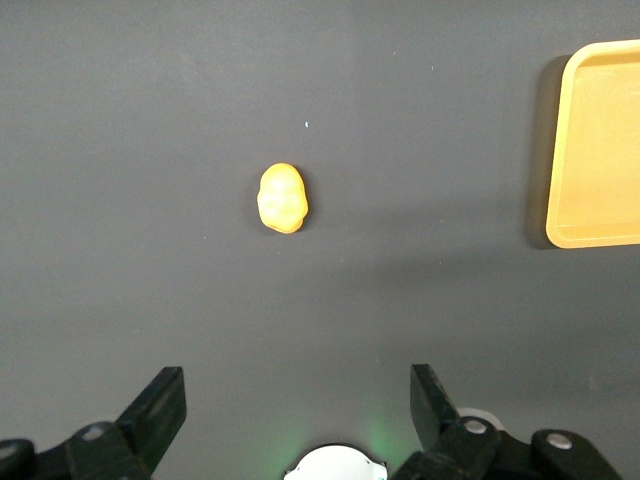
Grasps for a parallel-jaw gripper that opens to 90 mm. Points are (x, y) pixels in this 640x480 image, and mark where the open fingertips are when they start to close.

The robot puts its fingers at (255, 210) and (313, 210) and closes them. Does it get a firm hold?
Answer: Yes

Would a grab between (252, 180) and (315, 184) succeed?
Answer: Yes

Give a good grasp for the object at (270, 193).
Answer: [[252, 197], [315, 198]]

